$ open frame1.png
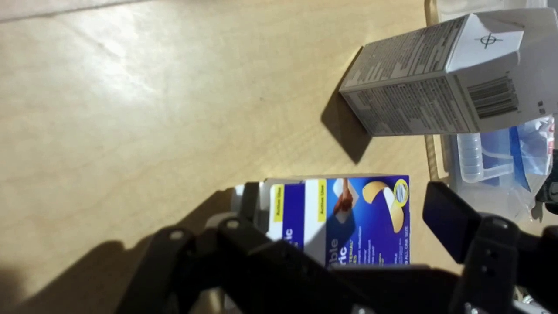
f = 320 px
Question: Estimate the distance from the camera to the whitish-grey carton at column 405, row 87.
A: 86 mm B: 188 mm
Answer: B

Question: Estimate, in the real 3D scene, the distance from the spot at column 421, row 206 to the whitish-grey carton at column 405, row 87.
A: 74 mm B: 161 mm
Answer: A

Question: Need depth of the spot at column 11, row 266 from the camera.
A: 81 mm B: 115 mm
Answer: B

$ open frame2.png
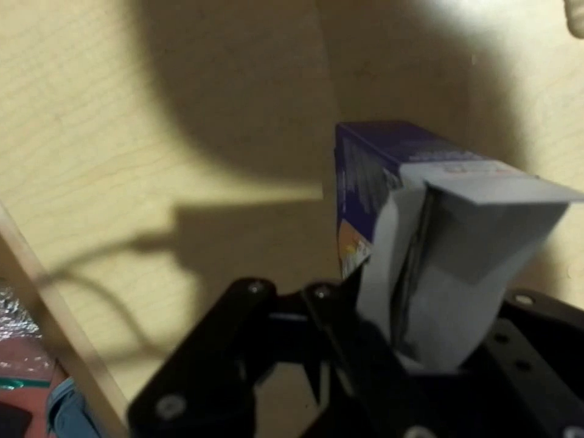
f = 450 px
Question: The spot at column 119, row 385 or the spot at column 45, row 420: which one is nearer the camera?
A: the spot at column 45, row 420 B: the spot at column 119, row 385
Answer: B

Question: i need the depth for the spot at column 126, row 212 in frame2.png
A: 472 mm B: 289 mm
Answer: B

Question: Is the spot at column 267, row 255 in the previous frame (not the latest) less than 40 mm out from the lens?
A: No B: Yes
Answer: A

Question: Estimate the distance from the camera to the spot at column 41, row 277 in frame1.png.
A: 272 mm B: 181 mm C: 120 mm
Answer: C

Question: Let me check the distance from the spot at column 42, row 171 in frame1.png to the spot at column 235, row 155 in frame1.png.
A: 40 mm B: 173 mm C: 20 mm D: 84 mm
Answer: D

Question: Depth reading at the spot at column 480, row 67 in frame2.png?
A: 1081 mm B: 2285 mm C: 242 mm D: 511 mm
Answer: C

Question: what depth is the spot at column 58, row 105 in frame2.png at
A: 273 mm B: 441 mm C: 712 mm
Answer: A

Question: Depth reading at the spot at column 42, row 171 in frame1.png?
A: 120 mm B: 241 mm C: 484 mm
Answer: A

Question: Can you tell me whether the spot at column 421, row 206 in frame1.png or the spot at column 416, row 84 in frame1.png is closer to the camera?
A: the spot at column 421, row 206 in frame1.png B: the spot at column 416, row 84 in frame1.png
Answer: A

